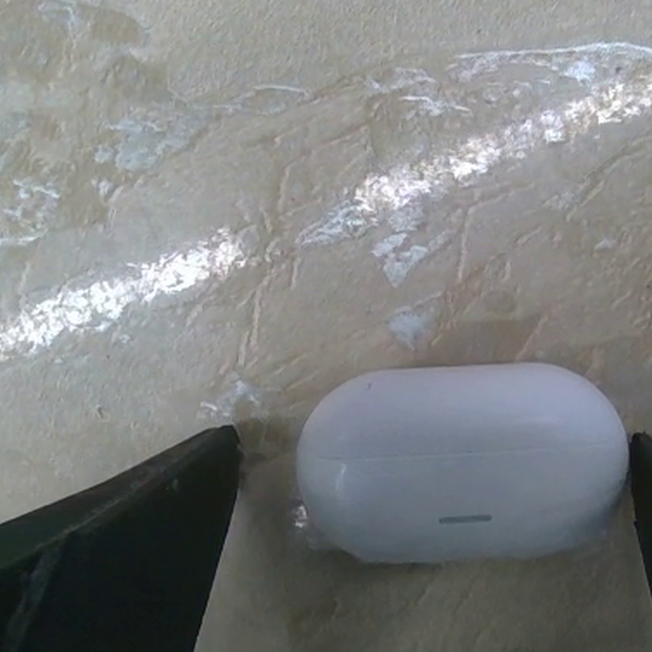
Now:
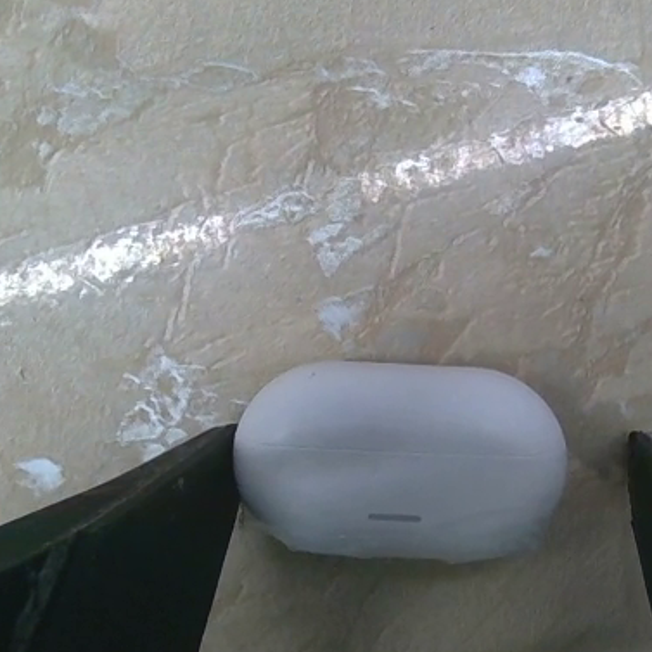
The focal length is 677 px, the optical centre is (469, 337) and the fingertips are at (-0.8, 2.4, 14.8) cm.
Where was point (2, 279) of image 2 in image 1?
[73, 319]
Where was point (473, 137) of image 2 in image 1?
[528, 135]
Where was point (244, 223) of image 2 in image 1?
[308, 242]
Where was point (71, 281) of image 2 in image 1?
[141, 315]
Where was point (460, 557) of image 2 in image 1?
[534, 553]
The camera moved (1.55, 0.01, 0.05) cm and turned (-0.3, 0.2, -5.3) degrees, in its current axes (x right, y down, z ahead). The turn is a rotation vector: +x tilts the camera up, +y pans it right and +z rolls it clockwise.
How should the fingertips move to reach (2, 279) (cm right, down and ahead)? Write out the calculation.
Match in image 1: (73, 319)
Lens distortion: small
Corrected for the turn = (73, 319) rotated by (0.3, -0.2, 5.3) degrees = (73, 279)
Disparity in x = 73 - 2 = 71 px
Pixels from centre = 73 - 469 = -396 px
Depth = (focal length · move right - pixels from centre · move ahead) / disparity = (677 · 1.55 - (-396) · 0.05) / 71 = (1049.35 - (-19.8)) / 71 = 1069.15 / 71 = 15.1 cm
Right of the camera ≈ -10.6 cm
Down from the camera ≈ -1.3 cm
From the fingertips = (right, down, depth) - fingertips = (-10.6, -1.3, 15.1) - (-0.8, 2.4, 14.8) = (-9.8, -3.7, 0.3) cm
Between the fingers? no
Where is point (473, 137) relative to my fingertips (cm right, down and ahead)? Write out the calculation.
Match in image 1: (528, 135)
Lens distortion: small
Corrected for the turn = (528, 135) rotated by (0.3, -0.2, 5.3) degrees = (544, 137)
Disparity in x = 544 - 473 = 71 px
Pixels from centre = 544 - 469 = 75 px
Depth = (focal length · move right - pixels from centre · move ahead) / disparity = (677 · 1.55 - 75 · 0.05) / 71 = (1049.35 - 3.75) / 71 = 1045.6 / 71 = 14.7 cm
Right of the camera = (x - centre x) · depth / focal length = (473 - 469) · 14.7 / 677 = 0.1 cm
Down from the camera = (y - centre y) · depth / focal length = (137 - 337) · 14.7 / 677 = -4.3 cm
From the fingertips = (right, down, depth) - fingertips = (0.1, -4.3, 14.7) - (-0.8, 2.4, 14.8) = (0.9, -6.7, -0.1) cm
Between the fingers? no
